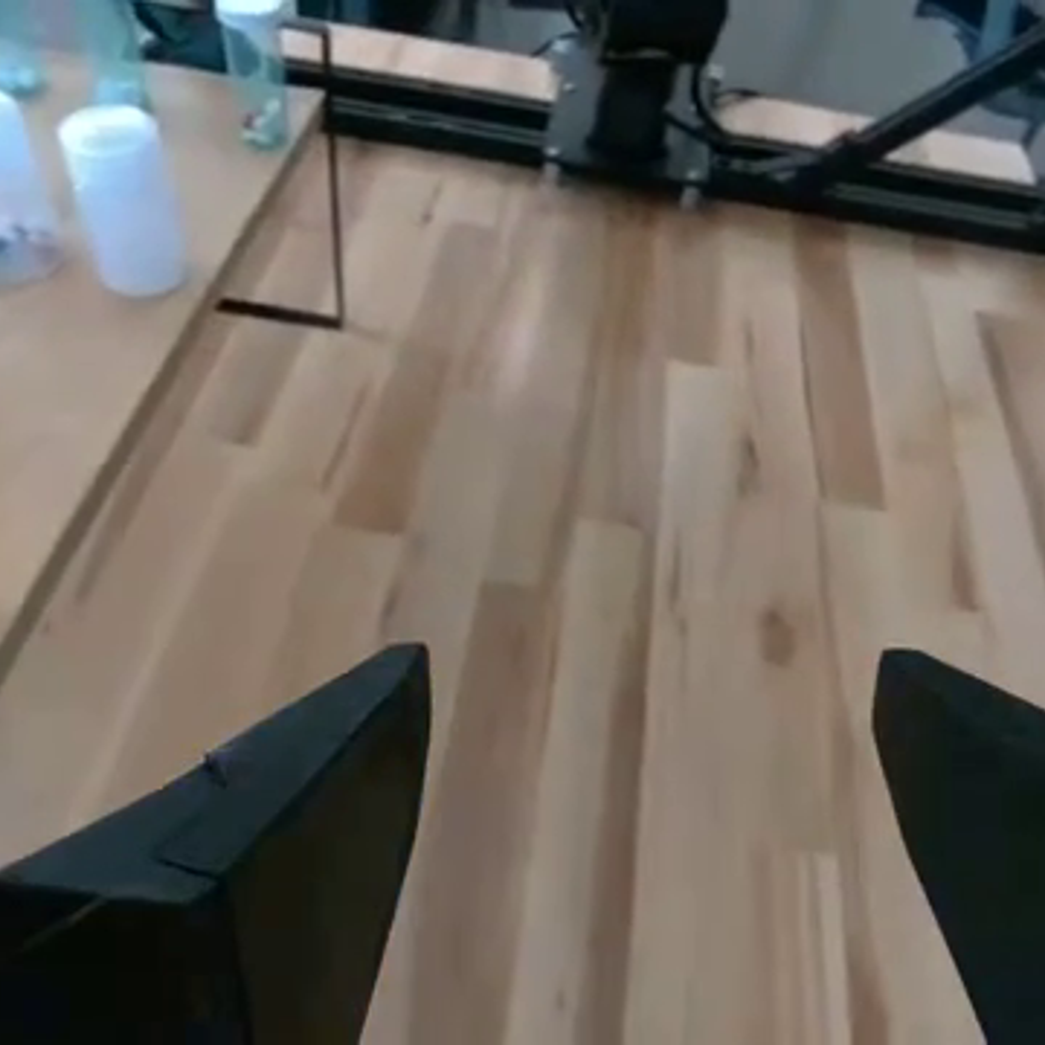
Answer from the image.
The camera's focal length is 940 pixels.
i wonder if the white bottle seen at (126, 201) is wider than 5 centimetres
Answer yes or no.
No

